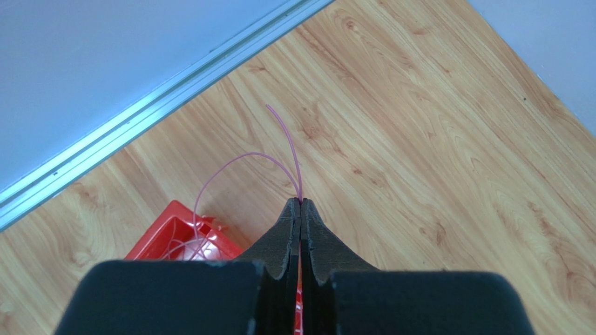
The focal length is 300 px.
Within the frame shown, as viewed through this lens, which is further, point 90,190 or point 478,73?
point 478,73

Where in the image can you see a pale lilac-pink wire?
(293, 150)

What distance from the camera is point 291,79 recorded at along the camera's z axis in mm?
347

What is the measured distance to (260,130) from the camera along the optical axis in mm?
333

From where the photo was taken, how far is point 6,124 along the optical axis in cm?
27.2

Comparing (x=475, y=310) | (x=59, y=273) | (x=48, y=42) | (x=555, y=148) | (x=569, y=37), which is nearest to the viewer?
(x=475, y=310)

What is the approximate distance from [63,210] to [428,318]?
368 mm

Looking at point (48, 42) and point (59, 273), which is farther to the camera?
point (59, 273)

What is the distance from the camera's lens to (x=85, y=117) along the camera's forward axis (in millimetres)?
330

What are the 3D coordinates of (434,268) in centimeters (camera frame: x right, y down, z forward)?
(14.3, 10.7, 32.5)

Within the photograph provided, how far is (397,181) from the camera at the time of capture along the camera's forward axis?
13.34 inches

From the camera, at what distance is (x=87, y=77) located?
0.289m

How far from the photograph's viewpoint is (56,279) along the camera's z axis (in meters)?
0.286

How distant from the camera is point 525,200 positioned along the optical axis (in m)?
0.351

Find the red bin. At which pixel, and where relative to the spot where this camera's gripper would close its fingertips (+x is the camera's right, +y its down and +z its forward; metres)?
(178, 237), offset (-0.106, 0.039, 0.111)

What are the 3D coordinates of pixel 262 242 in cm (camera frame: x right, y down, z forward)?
(-1.2, 2.2, 9.2)

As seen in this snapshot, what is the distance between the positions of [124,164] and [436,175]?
340mm

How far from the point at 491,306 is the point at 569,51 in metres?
0.442

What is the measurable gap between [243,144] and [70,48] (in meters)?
0.171
